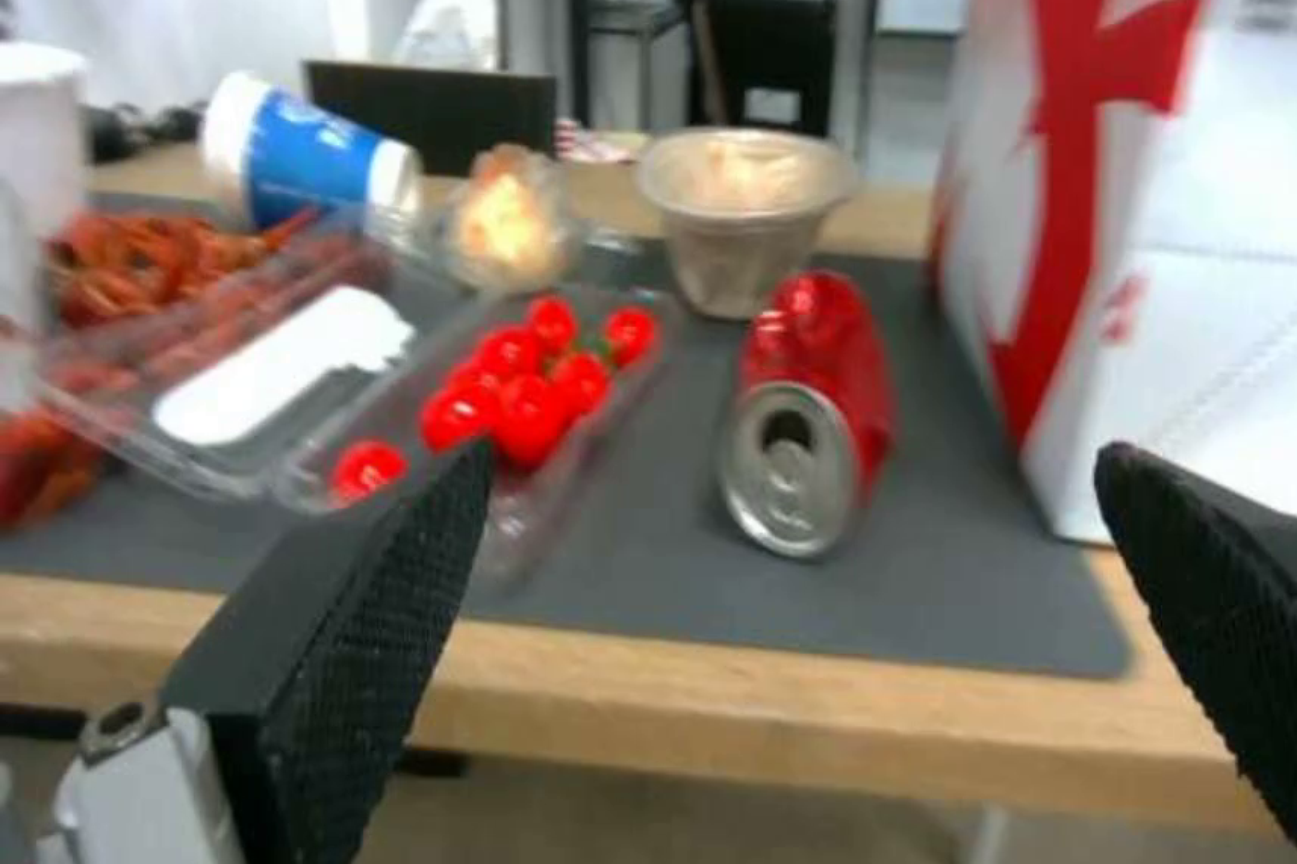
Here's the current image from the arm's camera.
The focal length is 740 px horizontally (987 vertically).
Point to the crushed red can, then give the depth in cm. (x=807, y=409), 27.5 centimetres
